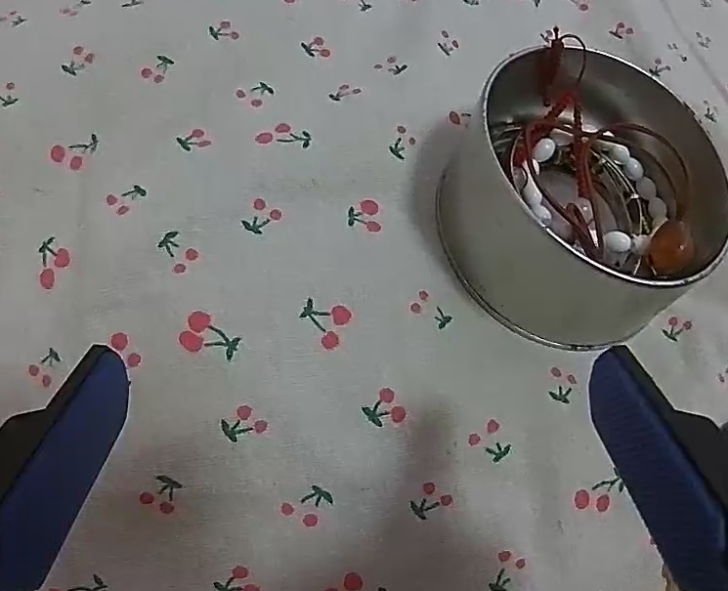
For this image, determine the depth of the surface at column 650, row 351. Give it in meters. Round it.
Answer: 0.20 meters from the camera.
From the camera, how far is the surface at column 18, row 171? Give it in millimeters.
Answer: Roughly 187 millimeters from the viewpoint.
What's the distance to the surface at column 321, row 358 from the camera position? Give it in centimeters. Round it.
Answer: I'd say 18 centimeters.
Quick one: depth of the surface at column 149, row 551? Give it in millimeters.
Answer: Roughly 154 millimeters from the viewpoint.
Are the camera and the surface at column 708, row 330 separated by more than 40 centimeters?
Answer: No
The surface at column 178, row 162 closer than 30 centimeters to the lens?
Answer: Yes
